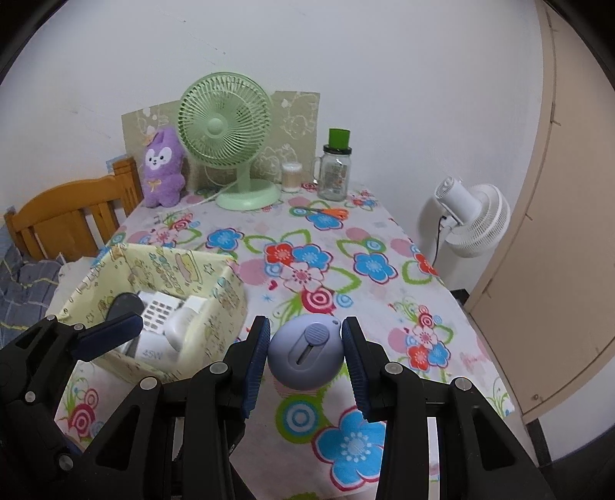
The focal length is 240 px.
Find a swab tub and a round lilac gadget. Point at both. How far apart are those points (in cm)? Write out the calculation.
Swab tub: pixel (291, 177), depth ~ 60.6 cm
Round lilac gadget: pixel (306, 356), depth ~ 10.6 cm
Gap in the image plane ~ 27.7 cm
Depth gap = 60.6 - 10.6 = 50.0 cm
Distance = sqrt(gap in the image plane**2 + depth gap**2) = sqrt(27.7**2 + 50.0**2) = 57.2 cm
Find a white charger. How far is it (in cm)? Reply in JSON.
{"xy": [181, 323], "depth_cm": 21.2}
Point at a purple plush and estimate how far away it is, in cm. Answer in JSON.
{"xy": [162, 169], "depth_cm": 49.7}
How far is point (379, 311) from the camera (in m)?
0.324
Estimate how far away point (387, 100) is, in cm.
54.8
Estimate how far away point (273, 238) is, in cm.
45.2
